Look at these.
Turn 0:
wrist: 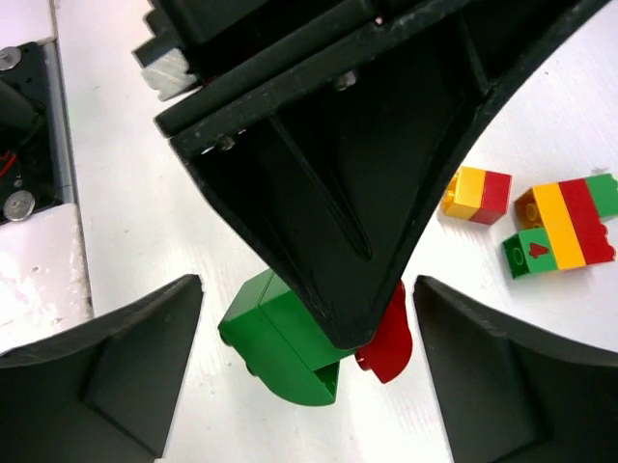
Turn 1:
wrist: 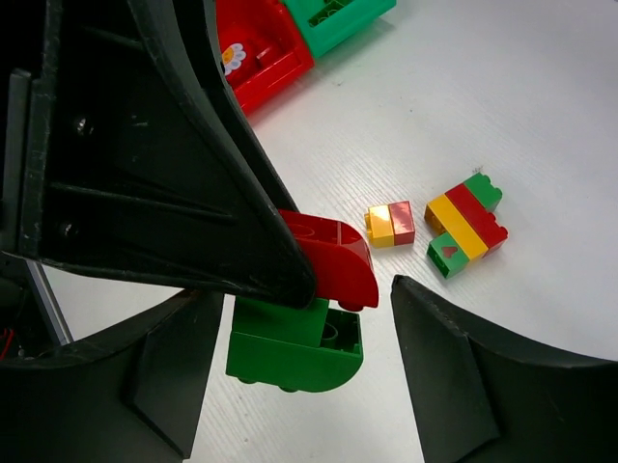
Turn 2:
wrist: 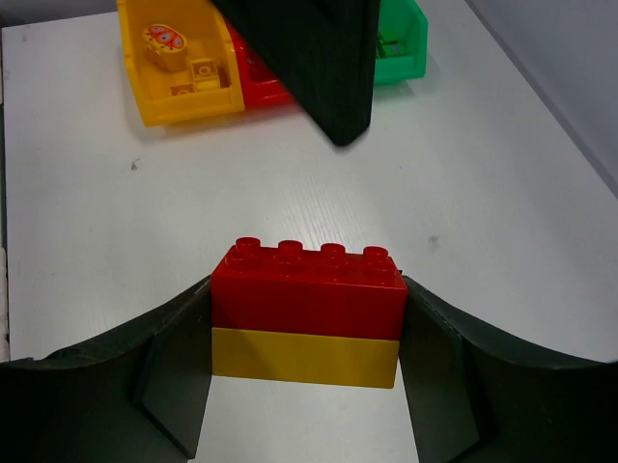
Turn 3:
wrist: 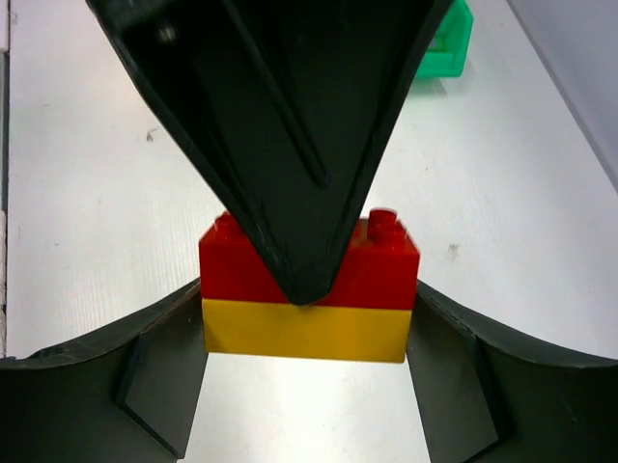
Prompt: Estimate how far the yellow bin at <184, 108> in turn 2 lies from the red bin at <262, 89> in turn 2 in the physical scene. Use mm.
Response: 93 millimeters or so.

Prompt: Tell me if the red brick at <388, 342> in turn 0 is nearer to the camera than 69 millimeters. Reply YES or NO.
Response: NO

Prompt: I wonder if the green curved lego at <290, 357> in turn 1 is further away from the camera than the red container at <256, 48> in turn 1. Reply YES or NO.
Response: NO

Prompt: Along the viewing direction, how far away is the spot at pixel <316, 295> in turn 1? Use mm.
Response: Looks like 126 millimeters.

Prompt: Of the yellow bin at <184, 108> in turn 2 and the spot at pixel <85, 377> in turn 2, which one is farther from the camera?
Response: Looks like the yellow bin at <184, 108> in turn 2.

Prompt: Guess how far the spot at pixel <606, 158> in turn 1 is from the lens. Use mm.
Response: The camera is 355 millimeters from the spot at pixel <606, 158> in turn 1.

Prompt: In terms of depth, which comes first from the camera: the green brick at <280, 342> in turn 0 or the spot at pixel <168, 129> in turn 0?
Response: The spot at pixel <168, 129> in turn 0 is closer to the camera.

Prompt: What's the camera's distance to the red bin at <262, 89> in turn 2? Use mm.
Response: That's 454 millimeters.

